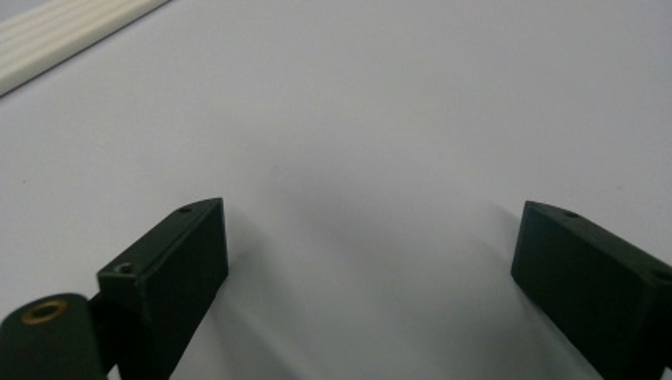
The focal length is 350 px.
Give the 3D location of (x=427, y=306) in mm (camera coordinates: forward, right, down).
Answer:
(96, 25, 33)

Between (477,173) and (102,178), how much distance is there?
0.412 ft

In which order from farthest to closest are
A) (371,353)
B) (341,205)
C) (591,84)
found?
(591,84) → (341,205) → (371,353)

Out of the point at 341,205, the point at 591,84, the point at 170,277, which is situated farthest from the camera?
the point at 591,84

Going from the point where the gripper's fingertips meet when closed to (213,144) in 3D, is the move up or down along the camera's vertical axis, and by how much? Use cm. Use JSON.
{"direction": "up", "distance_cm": 2.2}

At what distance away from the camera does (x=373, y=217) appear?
0.355ft

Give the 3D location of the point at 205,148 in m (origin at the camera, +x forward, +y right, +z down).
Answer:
(0.120, -0.045, -0.014)

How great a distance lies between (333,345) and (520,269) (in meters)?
0.054

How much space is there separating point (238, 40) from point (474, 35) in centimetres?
10.2

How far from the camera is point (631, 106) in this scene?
132 millimetres

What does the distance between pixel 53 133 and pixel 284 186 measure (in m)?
0.086

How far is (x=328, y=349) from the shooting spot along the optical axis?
9.0cm

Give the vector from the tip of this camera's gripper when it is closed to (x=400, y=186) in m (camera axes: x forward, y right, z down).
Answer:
(0.001, 0.012, -0.008)

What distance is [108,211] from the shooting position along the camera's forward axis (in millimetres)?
108

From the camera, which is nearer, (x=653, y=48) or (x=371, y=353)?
(x=371, y=353)

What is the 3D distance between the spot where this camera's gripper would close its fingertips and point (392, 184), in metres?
0.013

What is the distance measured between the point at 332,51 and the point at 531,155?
0.087m

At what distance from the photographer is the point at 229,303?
3.75 inches

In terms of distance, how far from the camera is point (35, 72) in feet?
0.433

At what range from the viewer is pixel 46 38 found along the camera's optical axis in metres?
0.137

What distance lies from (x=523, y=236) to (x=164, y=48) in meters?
0.150

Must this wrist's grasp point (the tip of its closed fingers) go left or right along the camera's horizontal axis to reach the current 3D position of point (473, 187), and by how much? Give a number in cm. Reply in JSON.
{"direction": "right", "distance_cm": 3.7}

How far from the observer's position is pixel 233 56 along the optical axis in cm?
14.2

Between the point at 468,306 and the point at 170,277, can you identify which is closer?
the point at 170,277

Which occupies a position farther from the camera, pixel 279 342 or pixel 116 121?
pixel 116 121

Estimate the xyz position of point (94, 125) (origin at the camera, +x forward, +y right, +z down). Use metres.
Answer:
(0.124, -0.087, -0.023)

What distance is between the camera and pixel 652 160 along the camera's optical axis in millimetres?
121
